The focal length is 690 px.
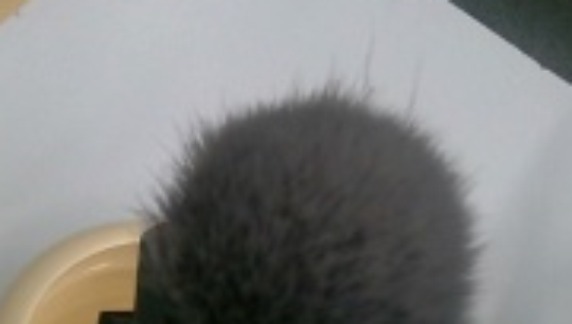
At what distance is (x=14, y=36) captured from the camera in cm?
34.9

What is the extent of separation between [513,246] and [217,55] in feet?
0.618

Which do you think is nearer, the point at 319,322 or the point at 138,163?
the point at 319,322

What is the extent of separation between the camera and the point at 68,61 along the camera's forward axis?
351 millimetres

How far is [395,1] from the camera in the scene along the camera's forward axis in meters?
0.448

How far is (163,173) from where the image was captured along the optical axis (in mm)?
335

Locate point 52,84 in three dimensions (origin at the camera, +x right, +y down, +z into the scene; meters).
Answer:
(-0.119, -0.040, 0.342)

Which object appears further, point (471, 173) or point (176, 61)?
point (471, 173)

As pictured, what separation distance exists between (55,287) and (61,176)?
133mm

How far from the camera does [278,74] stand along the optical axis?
391 millimetres

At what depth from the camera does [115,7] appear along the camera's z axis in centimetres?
37.9

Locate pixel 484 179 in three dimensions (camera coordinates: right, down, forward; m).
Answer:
(0.107, 0.011, 0.401)

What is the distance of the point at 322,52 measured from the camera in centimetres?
40.9

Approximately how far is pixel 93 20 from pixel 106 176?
0.095 metres

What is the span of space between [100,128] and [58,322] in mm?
156

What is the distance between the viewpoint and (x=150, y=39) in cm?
37.5

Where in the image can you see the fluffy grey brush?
(322, 265)

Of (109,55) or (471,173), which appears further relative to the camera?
(471,173)
